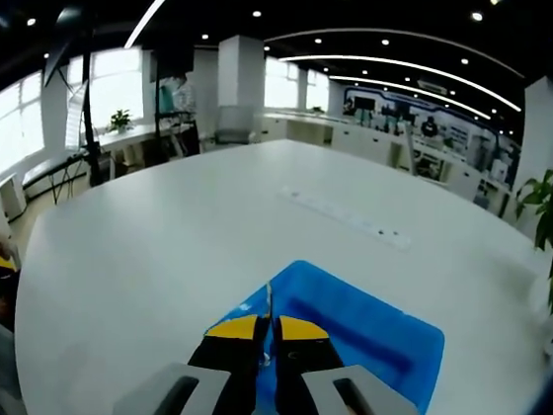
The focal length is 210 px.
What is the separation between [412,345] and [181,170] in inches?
26.11

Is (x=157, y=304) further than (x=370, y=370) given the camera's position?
Yes

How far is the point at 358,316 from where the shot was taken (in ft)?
0.554

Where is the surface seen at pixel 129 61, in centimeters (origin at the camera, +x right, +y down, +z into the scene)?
(-286.8, -297.6, 261.7)

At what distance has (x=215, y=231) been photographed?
0.325 metres

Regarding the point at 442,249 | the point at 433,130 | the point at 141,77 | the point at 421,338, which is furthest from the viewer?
the point at 433,130

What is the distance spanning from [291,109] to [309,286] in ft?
18.674

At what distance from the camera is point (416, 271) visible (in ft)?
0.856

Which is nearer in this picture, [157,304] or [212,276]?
[157,304]

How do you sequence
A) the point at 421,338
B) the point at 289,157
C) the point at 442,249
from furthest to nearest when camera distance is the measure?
the point at 289,157
the point at 442,249
the point at 421,338

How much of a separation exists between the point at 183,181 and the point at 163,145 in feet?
5.777

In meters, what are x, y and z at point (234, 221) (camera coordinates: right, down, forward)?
(-0.072, 0.025, 0.355)

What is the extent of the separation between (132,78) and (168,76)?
307.1cm

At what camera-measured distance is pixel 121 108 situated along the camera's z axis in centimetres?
296.0

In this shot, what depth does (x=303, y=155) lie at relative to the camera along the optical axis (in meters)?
0.803

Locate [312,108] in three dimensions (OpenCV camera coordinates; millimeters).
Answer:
(982, -2650, 5082)

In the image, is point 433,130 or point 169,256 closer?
point 169,256

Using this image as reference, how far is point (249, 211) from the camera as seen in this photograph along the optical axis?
38.8 cm

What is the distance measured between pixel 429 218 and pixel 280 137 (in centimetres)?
285.8

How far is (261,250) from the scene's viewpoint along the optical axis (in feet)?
0.961

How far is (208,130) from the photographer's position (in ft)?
13.746

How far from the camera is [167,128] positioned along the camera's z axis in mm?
1754

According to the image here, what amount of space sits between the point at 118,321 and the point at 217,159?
61.2cm
